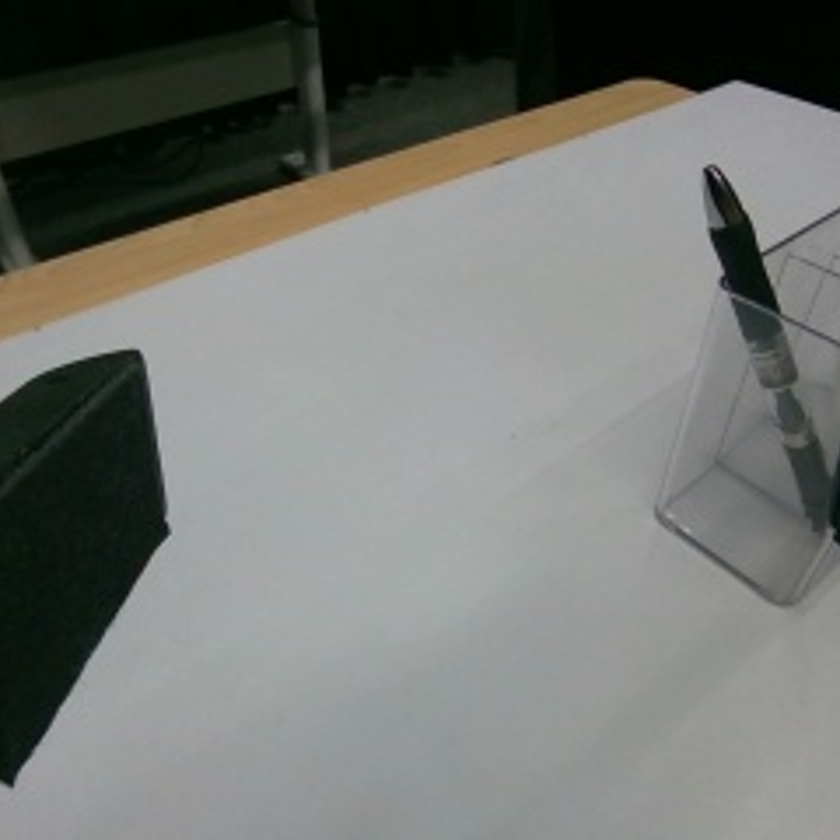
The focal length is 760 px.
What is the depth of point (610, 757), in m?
0.223
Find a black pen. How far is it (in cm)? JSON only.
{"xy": [733, 232], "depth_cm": 21.3}
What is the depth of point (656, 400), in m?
0.344
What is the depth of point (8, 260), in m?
1.619
